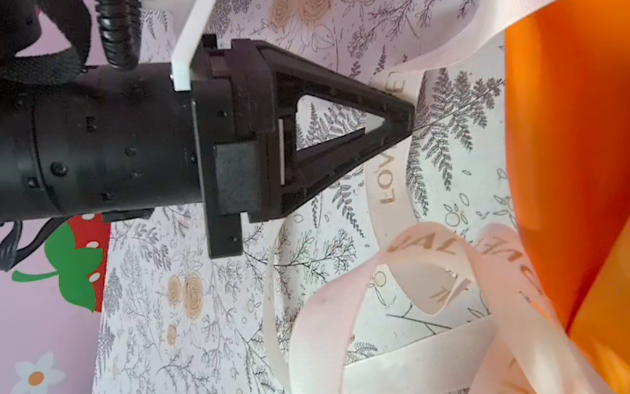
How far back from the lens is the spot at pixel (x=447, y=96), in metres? 0.245 m
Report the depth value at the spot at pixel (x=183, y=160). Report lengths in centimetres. 19.0 cm
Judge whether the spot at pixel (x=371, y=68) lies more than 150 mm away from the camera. yes
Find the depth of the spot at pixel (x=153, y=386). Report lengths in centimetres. 49.6 cm
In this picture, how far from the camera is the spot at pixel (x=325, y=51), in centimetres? 32.5 cm
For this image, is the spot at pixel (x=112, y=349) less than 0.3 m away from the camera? no
